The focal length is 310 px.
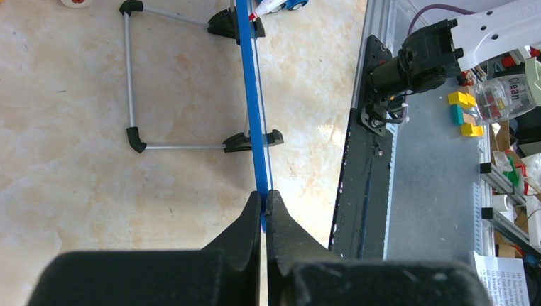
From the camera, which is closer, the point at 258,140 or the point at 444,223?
the point at 258,140

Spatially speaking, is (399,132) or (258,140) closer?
(258,140)

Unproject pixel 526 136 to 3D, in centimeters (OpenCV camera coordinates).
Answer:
(310.0, -19.7, 372.9)

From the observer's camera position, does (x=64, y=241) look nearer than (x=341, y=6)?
Yes

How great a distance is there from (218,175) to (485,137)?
879mm

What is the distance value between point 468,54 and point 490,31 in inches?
1.40

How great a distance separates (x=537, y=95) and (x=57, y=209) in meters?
0.975

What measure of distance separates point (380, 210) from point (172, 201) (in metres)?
0.354

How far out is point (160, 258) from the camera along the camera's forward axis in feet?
0.112

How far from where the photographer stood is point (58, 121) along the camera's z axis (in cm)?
25.8

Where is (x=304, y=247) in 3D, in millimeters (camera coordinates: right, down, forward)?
(9, 25, 82)

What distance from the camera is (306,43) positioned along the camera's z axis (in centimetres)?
48.5

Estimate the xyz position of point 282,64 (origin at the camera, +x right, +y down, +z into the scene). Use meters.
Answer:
(0.017, -0.127, 0.443)

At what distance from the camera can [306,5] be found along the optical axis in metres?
0.504

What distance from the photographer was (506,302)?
65.9cm

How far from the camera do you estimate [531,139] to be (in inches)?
145.83

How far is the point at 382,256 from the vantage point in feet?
1.615

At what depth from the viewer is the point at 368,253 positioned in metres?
0.473

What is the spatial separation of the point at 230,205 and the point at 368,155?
0.926 feet

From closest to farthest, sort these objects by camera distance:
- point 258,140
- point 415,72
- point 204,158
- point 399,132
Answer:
point 258,140 → point 204,158 → point 415,72 → point 399,132

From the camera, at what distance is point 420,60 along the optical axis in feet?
1.510

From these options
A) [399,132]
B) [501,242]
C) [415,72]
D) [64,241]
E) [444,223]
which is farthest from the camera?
[501,242]

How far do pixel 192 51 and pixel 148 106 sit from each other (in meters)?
0.090
